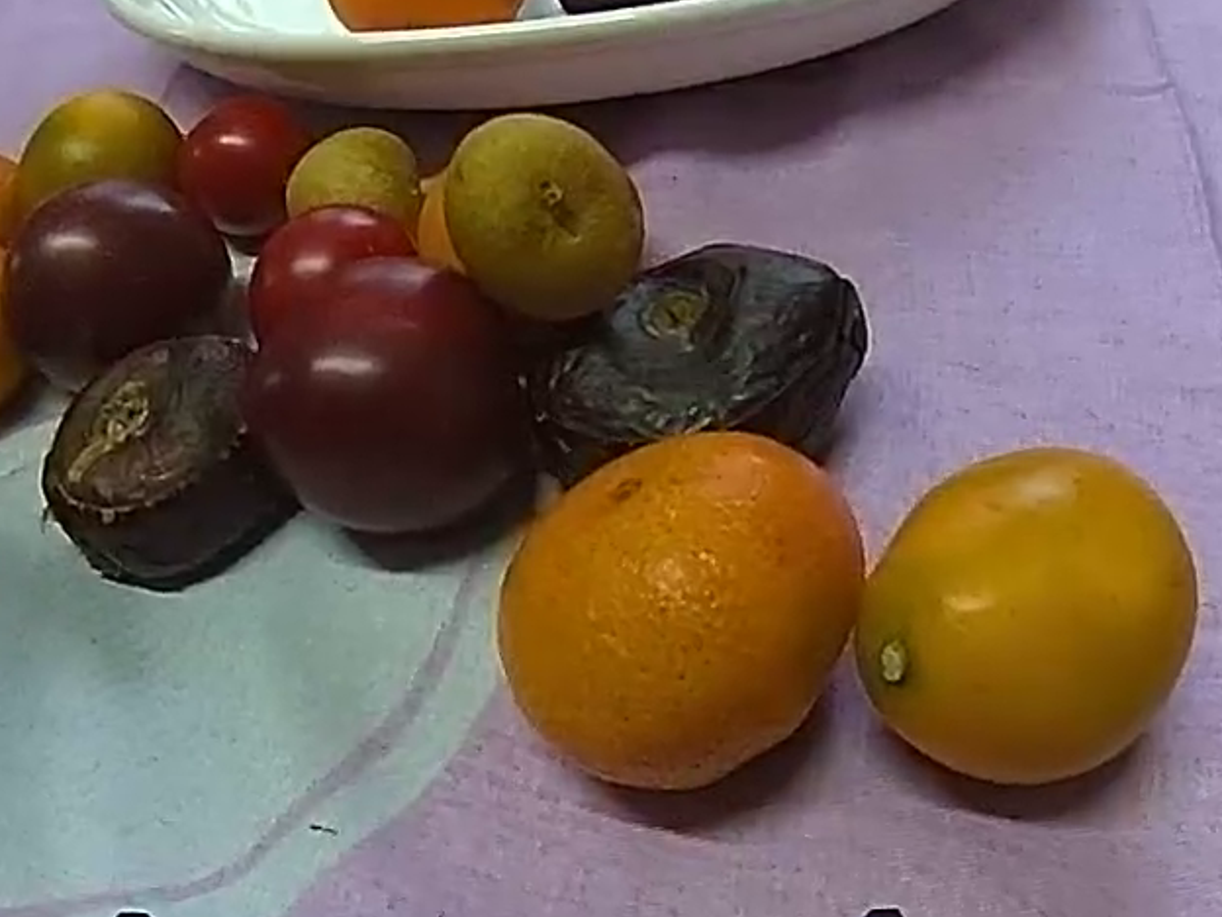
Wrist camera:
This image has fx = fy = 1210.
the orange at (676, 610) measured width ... 41 mm.
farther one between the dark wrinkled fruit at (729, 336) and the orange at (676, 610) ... The dark wrinkled fruit.
